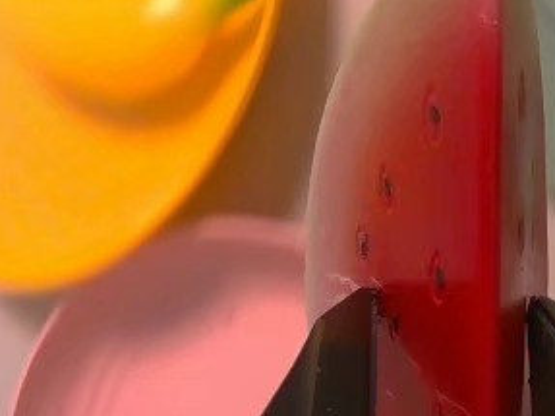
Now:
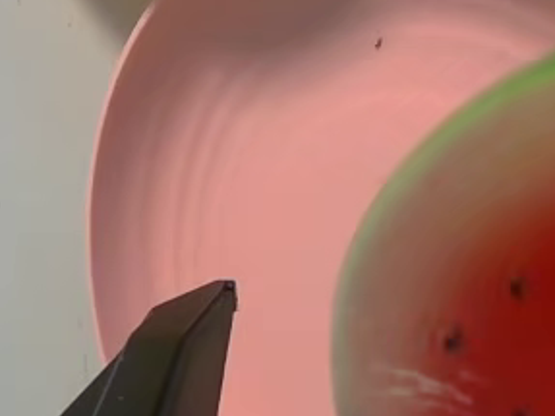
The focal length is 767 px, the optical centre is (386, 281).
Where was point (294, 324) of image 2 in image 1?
out of view
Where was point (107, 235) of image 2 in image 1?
out of view
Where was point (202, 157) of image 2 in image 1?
out of view
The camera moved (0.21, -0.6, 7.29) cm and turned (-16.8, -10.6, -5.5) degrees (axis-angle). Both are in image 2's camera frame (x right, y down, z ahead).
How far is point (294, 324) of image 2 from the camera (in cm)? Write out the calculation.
Same point in image 1: out of view, so can't triangulate
Estimated depth: about 19.9 cm
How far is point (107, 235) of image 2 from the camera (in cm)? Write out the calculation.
Same point in image 1: out of view, so can't triangulate
Estimated depth: about 22.4 cm
